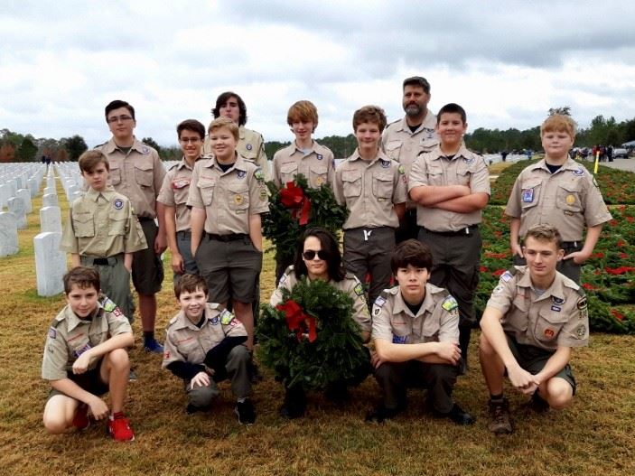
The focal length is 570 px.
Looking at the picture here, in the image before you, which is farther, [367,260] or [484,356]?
[367,260]

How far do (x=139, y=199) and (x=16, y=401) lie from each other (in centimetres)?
178

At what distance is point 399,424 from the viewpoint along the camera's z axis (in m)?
3.54

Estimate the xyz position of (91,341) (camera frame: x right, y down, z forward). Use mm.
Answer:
(-1419, 653, 3566)

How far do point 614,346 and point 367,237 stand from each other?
2.47m

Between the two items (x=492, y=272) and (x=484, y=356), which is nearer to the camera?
(x=484, y=356)

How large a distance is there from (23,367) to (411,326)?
3.18m

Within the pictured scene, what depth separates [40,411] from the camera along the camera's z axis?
383cm

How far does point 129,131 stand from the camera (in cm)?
471

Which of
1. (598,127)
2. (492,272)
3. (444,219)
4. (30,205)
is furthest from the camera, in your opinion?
(598,127)

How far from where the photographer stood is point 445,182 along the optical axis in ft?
13.6

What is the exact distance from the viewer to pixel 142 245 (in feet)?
14.4

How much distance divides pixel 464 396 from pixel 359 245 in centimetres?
131

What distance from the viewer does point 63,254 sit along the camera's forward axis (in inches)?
275

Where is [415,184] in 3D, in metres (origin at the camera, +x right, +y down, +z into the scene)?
(0.72, -0.39, 4.20)

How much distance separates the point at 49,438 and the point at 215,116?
112 inches

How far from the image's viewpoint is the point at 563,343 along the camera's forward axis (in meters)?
3.42

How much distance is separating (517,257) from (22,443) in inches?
136

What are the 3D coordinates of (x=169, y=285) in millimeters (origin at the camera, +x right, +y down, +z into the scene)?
(-1914, 618, 7332)

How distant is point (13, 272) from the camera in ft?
26.4

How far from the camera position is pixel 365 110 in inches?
163

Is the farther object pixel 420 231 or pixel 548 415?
pixel 420 231

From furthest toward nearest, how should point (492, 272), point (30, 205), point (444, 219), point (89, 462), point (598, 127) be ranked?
point (598, 127) → point (30, 205) → point (492, 272) → point (444, 219) → point (89, 462)
